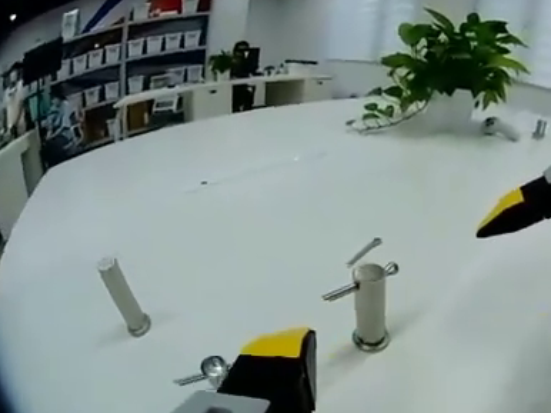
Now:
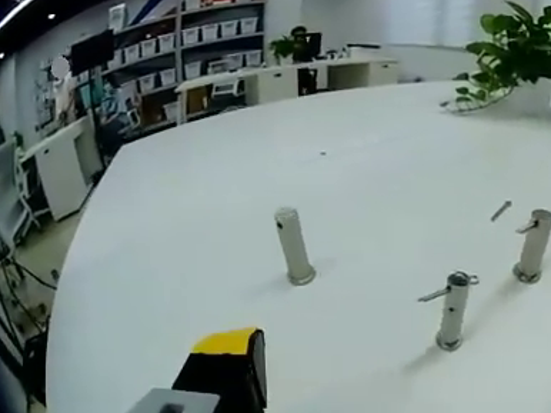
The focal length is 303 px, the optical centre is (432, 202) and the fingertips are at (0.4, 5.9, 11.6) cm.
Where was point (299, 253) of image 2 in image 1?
[129, 302]
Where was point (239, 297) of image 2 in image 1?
[82, 349]
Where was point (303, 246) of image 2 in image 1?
[131, 295]
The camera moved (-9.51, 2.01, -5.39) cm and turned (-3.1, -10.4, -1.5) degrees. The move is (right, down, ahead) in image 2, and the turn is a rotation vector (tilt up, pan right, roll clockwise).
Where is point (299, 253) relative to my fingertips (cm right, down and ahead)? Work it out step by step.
Match in image 1: (129, 302)
Lens distortion: too large to triangulate
Depth ≈ 22.5 cm
Right of the camera ≈ -10.7 cm
Down from the camera ≈ 4.1 cm
From the fingertips = (right, down, depth) − fingertips = (-10.7, 4.1, 22.5) − (0.4, 5.9, 11.6) = (-11.1, -1.8, 10.9) cm
Between the fingers? no
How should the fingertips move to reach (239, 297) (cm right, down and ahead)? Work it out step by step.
Match in image 1: (82, 349)
Lens distortion: too large to triangulate
Depth ≈ 20.7 cm
Right of the camera ≈ -16.2 cm
Down from the camera ≈ 8.0 cm
From the fingertips = (right, down, depth) − fingertips = (-16.2, 8.0, 20.7) − (0.4, 5.9, 11.6) = (-16.6, 2.1, 9.1) cm
Between the fingers? no
